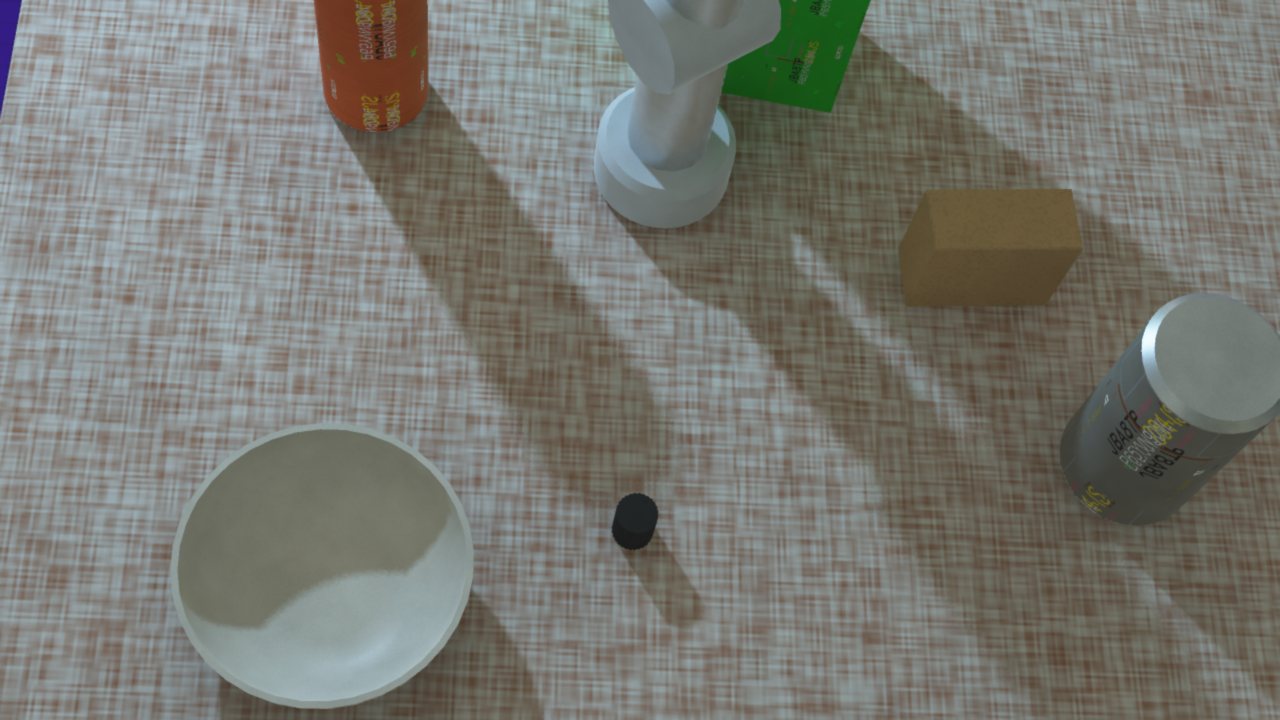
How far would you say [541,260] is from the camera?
2.932 feet

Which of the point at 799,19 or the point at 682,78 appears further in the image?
the point at 799,19

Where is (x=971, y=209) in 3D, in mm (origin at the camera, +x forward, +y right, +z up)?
(860, 157, 71)

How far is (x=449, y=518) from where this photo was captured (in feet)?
2.633

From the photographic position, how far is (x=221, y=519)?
0.801 metres

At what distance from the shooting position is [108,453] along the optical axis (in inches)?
32.64

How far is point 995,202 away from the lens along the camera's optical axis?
0.863 meters

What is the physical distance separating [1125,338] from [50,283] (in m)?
0.527

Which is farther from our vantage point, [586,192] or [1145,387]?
[586,192]

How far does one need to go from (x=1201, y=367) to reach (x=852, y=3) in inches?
9.48

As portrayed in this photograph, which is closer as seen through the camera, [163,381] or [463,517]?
[463,517]

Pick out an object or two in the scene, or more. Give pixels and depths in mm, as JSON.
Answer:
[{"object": "can", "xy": [1173, 409], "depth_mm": 759}, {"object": "box", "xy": [989, 247], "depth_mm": 852}]

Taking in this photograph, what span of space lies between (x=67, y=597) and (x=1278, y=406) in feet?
1.738

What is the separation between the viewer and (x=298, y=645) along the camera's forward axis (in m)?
0.796

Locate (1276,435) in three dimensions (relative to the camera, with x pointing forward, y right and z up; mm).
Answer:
(893, 314, -37)

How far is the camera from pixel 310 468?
81.7 cm

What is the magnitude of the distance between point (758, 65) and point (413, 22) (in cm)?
18.2

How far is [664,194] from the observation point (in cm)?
87.8
